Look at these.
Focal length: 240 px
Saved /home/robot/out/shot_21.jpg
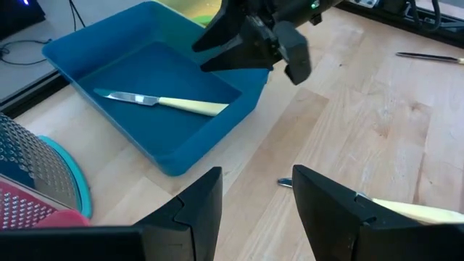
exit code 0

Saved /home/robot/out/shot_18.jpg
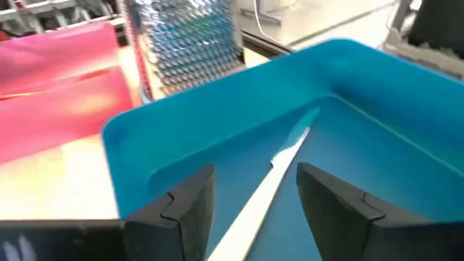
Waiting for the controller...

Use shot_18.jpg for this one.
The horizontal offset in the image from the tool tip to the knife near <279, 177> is 3 cm to the right.
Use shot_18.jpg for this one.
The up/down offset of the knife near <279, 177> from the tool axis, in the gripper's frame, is 5 cm down.
